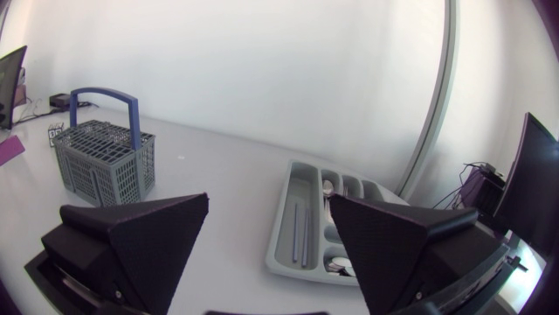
In this picture, how far from the camera is point (244,215)? Round it. -> 39 cm.
I need to know which of point (114,151) and point (105,164) is farther from the camera. -> Point (114,151).
What's the distance from my viewpoint to point (332,46)? Round it. -> 67 cm.
Check if point (322,168) is closer to camera than point (256,156). True or false? -> True.
Let me know the depth of point (353,277). Round it. -> 25 cm.
Distance of point (244,215) relative to point (114,151)? Round it. -> 28 cm.
